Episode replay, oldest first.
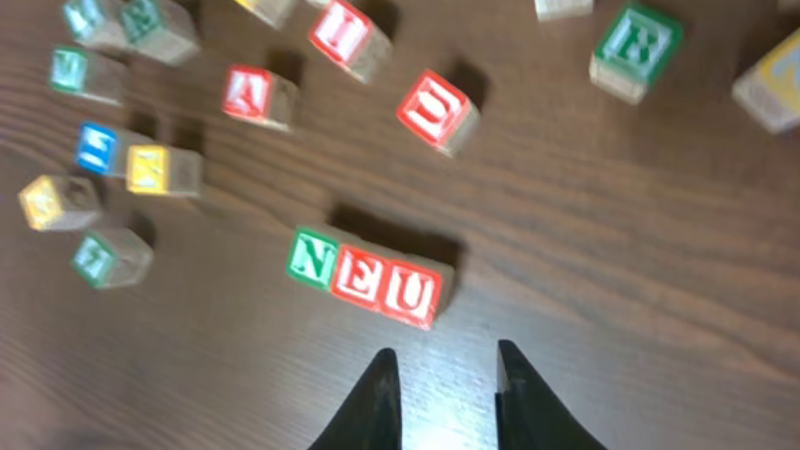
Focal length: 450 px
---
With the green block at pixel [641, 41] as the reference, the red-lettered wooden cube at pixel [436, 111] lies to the left in the picture.
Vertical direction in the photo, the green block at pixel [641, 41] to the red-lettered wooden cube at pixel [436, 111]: down.
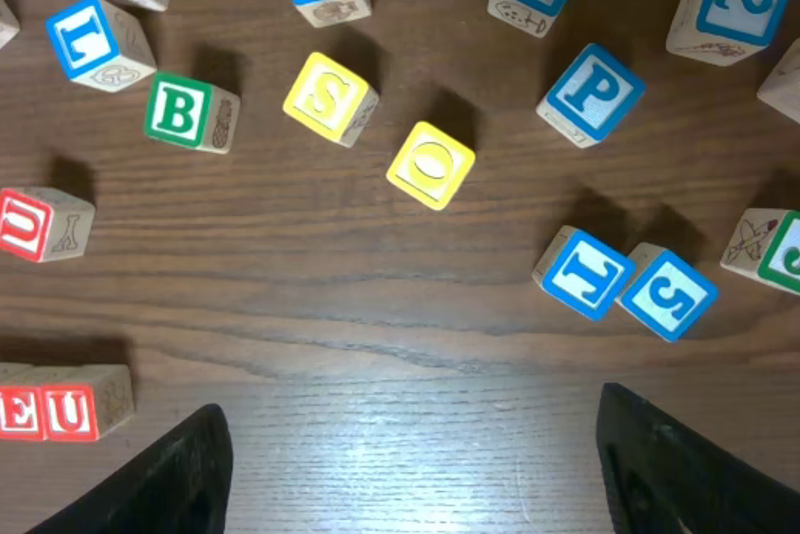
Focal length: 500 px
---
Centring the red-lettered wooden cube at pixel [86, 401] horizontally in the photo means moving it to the right.
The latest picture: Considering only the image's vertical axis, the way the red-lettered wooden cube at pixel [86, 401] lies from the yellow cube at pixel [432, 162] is down.
